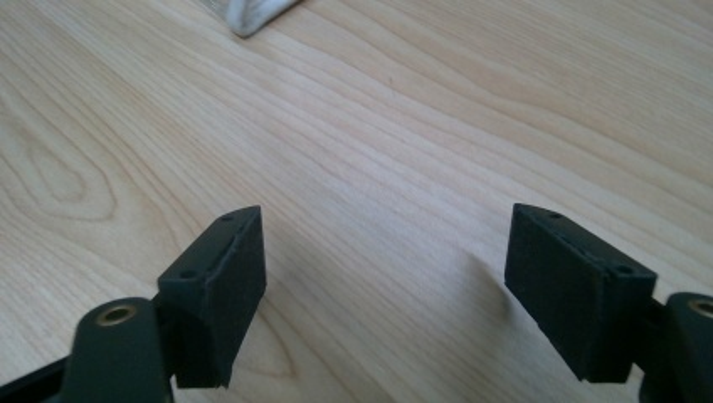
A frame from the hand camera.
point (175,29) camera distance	156mm.
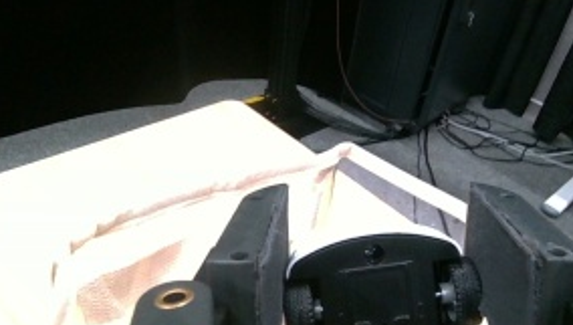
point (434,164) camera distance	1608mm.
